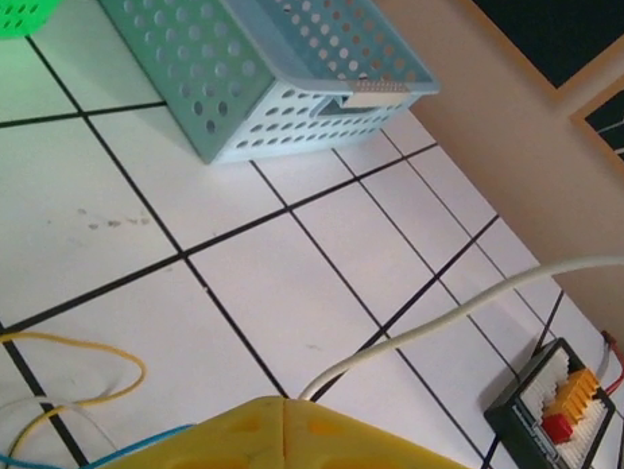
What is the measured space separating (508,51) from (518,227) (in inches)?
7.72

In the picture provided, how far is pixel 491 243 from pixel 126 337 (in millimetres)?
393

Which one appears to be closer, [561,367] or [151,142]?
[151,142]

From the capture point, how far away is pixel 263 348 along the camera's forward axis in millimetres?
276

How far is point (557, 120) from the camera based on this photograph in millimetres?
590

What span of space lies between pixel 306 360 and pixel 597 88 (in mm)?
459

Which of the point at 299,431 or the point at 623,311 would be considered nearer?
the point at 299,431

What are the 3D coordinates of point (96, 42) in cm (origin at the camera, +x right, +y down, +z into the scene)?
(-13.9, -12.4, 33.2)

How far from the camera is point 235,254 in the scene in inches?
11.89

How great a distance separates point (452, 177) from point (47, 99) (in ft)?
1.328

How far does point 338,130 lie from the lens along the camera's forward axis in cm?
40.0

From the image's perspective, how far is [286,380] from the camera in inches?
10.73

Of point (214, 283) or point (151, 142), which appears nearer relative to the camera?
point (214, 283)

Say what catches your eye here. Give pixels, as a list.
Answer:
- white cable (450, 318)

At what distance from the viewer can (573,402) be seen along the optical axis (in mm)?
389

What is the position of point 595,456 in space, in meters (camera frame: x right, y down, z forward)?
(0.195, 0.153, 0.382)

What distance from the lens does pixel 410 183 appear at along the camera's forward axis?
494 millimetres

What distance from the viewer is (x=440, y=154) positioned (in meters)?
0.580
